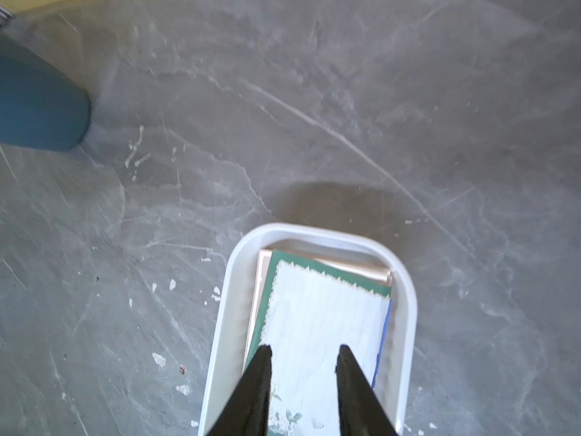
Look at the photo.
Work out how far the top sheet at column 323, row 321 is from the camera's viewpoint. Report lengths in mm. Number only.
211
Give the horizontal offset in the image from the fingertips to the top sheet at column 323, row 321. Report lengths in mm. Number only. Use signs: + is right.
21
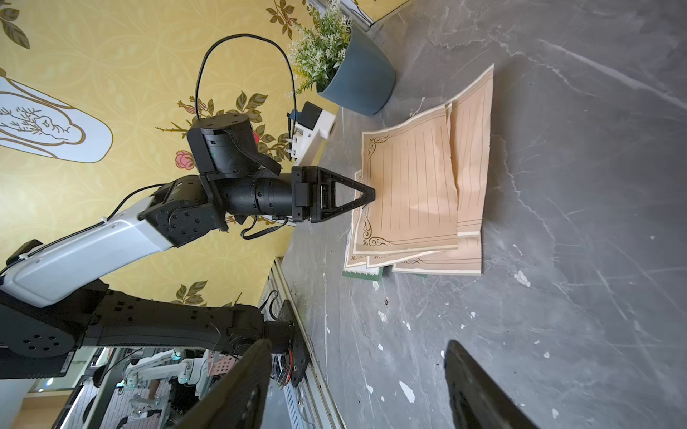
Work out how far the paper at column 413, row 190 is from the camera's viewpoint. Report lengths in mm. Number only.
330
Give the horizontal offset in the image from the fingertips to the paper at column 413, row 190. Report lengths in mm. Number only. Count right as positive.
83
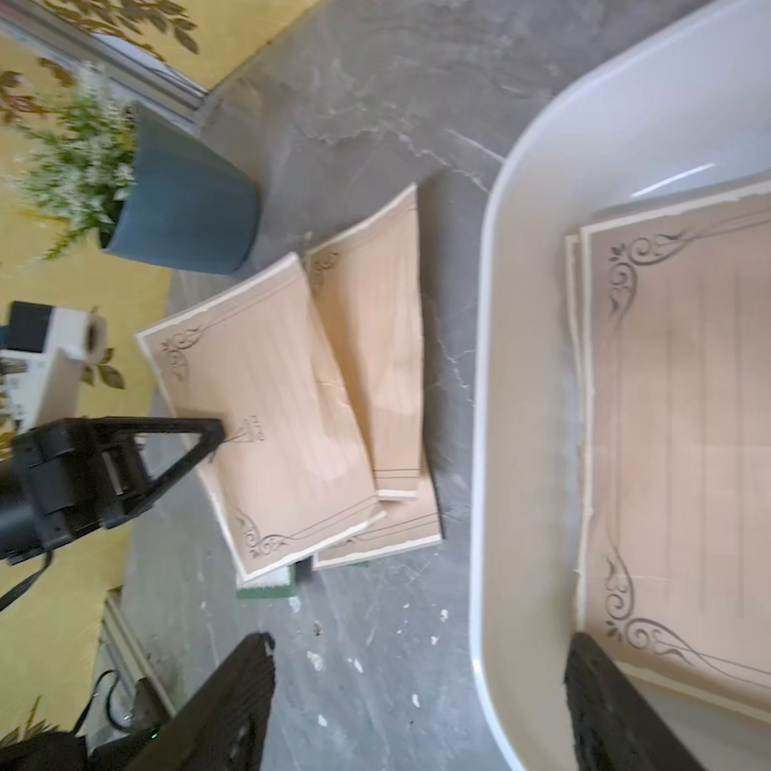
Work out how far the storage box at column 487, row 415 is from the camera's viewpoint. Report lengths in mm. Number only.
183
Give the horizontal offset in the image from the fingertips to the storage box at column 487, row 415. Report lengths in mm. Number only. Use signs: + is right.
31
